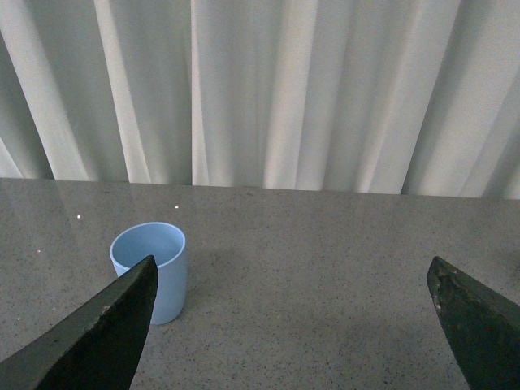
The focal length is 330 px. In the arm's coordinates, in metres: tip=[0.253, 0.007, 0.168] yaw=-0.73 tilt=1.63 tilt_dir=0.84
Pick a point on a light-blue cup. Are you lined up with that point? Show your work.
Light-blue cup: at (161, 240)
Going straight down, the gripper lands: below the picture
Offset right in the picture ≈ -0.124 m
Offset up in the picture ≈ 0.248 m
Picture right, in the arm's axes = (cos(yaw), sin(yaw)) = (cos(-0.73), sin(-0.73)) = (0.745, -0.667)
Picture up, in the arm's axes = (-sin(yaw), cos(yaw)) = (0.667, 0.745)
Move = offset right × picture right + offset up × picture up = -0.124 × (0.745, -0.667) + 0.248 × (0.667, 0.745) = (0.073, 0.267) m
Goal = tip + move = (0.253, 0.007) + (0.073, 0.267) = (0.326, 0.274) m
Distance to move = √(0.073² + 0.267²) = 0.277 m
Lined up (within 0.02 m)? 0.277 ≥ 0.02, so no
